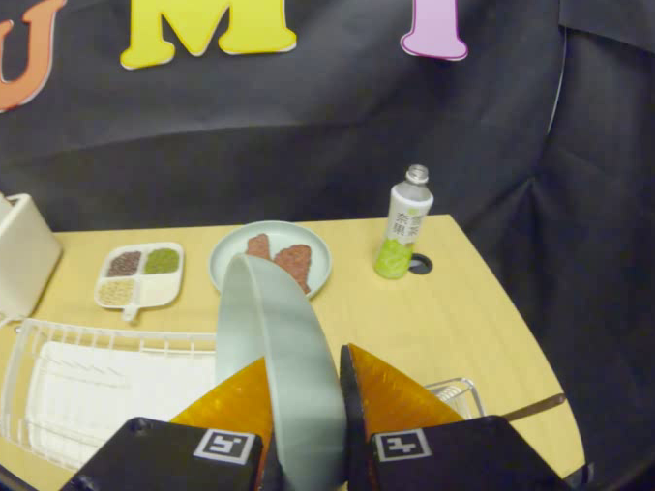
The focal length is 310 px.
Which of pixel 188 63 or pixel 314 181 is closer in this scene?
pixel 188 63

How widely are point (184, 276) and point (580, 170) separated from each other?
0.976 m

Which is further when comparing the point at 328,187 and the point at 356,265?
the point at 328,187

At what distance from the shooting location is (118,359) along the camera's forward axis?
13.58 inches

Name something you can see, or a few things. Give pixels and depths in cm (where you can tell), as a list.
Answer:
- pale green plate (282, 356): 10.0 cm
- table (456, 327): 46.1 cm
- food plate (270, 257)
- white dish rack (78, 385)

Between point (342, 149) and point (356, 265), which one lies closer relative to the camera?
point (356, 265)

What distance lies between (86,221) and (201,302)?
51.1 centimetres

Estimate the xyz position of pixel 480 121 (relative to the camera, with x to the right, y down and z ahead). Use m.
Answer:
(0.392, -0.354, 0.661)

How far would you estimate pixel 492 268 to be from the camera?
1029 mm

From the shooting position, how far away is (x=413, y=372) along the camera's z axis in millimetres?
394

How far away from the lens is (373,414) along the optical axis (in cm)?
8.8

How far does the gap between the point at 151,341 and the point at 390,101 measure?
0.699m

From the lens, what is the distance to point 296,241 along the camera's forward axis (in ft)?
1.954

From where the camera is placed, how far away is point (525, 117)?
0.646m

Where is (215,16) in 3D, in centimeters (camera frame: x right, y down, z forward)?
(-21.5, -50.2, 40.8)

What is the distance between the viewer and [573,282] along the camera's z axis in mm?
666

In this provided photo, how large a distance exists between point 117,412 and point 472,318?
1.857 ft

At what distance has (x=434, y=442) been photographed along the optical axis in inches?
2.49
